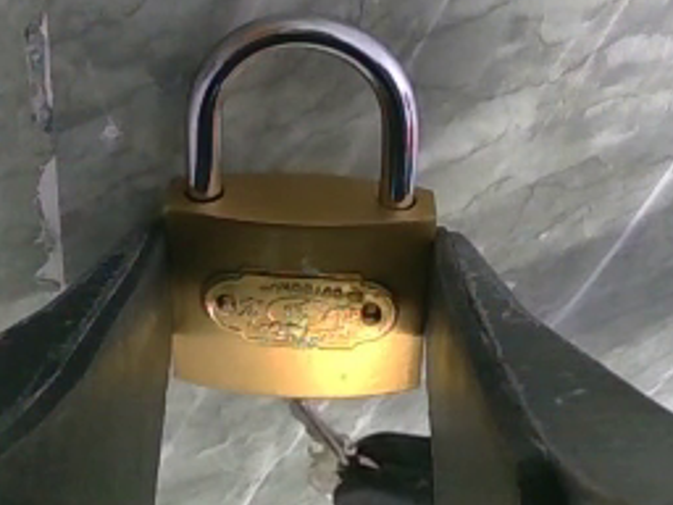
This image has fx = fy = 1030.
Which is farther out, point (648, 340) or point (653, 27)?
I think point (648, 340).
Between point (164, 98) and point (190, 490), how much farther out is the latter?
71 millimeters more distance.
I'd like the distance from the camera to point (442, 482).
Around 122 millimeters.
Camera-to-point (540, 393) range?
Roughly 88 millimeters.
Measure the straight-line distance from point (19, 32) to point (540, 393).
roughly 72 millimeters
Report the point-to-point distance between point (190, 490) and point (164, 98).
The distance is about 97 millimeters.
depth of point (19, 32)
118 millimeters, roughly.
